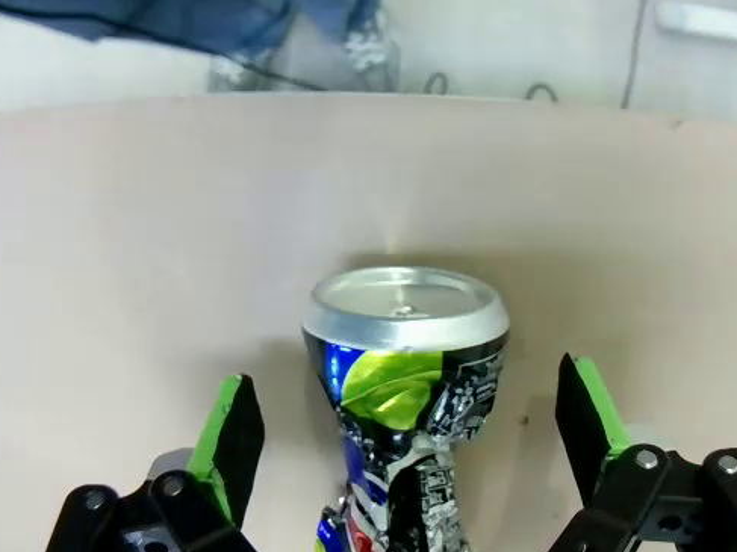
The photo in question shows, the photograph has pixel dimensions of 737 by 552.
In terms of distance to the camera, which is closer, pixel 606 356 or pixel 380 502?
pixel 380 502

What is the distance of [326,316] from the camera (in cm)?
12.1

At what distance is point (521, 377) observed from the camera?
0.157m

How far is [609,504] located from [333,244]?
0.103 meters

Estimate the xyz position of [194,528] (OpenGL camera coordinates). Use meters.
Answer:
(-0.030, -0.044, -0.086)

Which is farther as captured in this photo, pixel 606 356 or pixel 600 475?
pixel 606 356

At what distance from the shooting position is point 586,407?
4.64 inches

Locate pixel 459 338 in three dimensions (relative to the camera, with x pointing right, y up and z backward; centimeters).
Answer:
(1.9, -1.3, -11.2)

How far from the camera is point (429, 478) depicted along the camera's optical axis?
10.9 cm

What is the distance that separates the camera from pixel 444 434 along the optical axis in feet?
0.367

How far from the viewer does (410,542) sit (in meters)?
0.106

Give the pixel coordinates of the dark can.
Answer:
(404,321)

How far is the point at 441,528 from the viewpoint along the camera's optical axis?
0.108 metres

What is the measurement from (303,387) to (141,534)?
0.269 feet

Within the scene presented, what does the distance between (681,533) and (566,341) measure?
2.82 inches

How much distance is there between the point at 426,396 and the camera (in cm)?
11.1
